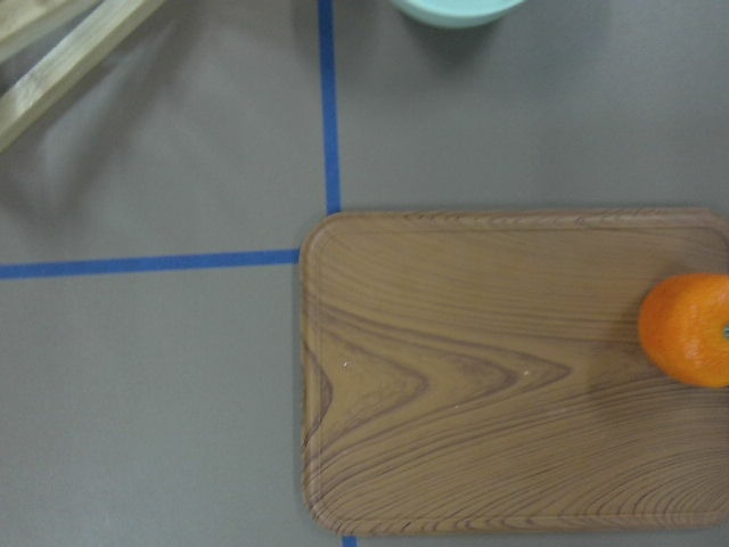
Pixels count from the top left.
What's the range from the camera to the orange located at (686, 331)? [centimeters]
approximately 30.9 cm
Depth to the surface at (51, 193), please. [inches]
approximately 14.5 in
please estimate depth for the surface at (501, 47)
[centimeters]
approximately 37.1 cm
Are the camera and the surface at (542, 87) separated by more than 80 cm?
no
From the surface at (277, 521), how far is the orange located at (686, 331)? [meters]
approximately 0.290 m
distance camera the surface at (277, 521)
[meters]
approximately 0.367 m
